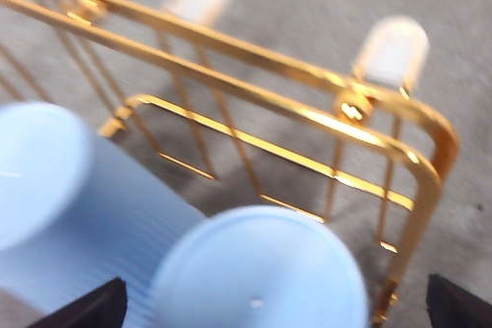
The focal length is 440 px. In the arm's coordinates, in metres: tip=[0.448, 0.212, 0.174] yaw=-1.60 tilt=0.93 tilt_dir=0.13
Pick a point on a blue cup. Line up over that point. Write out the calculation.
Blue cup: pixel (64, 215)
Spot straight below the gripper: (280, 290)
Offset right in the image ≈ -0.066 m
Offset up in the image ≈ 0.023 m
Image right, in the arm's axes = (cos(yaw), sin(yaw)) = (cos(-1.60), sin(-1.60)) = (-0.029, -1.000)
Image up, in the arm's axes = (-sin(yaw), cos(yaw)) = (1.000, -0.029)
Move = offset right · image right + offset up · image up = -0.066 · (-0.029, -1.000) + 0.023 · (1.000, -0.029) = (0.025, 0.065) m
Goal = tip + move = (0.448, 0.212) + (0.025, 0.065) = (0.473, 0.277) m
Length of the move = √(0.025² + 0.065²) = 0.070 m
Lined up to begin with (within 0.02 m)? 0.070 ≥ 0.02, so no
